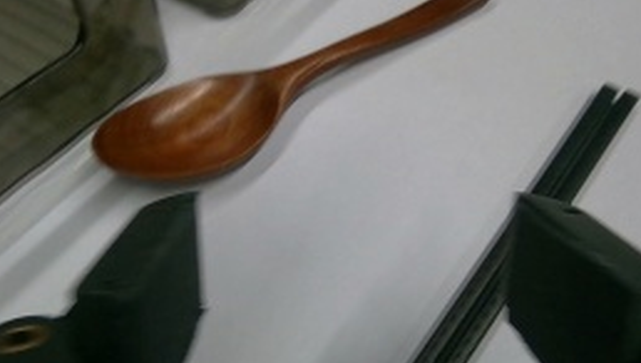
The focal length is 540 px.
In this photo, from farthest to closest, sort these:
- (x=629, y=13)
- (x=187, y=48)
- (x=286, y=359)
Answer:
(x=629, y=13) → (x=187, y=48) → (x=286, y=359)

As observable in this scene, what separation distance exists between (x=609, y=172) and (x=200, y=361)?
15.1 centimetres

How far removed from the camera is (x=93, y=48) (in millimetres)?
177

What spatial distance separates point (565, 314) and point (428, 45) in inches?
6.58

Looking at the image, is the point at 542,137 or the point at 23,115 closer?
the point at 23,115

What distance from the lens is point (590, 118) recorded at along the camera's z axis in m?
0.204

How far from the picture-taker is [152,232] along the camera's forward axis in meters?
0.083

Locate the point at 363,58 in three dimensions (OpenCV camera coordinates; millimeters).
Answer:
(18, -50, 223)

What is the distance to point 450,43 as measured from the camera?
231mm

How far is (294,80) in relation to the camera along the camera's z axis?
0.652 feet

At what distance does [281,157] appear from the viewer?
7.47 inches

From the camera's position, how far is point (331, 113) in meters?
0.204

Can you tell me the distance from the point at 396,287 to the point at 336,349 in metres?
0.027

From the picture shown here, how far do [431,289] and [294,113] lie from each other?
3.29 inches

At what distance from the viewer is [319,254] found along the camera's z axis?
0.546 ft

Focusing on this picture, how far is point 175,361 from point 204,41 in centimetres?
17.2

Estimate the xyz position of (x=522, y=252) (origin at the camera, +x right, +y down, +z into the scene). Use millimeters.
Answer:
(35, 12, 94)

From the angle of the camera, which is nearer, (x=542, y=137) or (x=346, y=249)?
(x=346, y=249)

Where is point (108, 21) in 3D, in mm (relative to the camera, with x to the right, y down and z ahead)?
(-70, -53, 177)

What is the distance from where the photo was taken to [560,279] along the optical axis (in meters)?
0.083

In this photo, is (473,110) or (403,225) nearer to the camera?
(403,225)

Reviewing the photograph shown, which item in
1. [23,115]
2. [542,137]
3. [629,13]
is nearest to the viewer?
[23,115]
